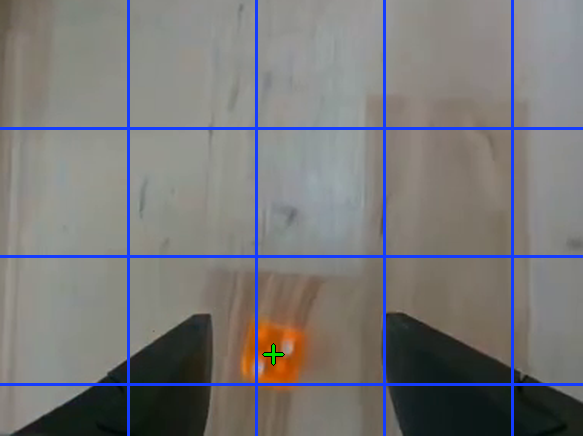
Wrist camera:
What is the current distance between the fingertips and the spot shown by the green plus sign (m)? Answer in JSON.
{"estimate_m": 0.017}
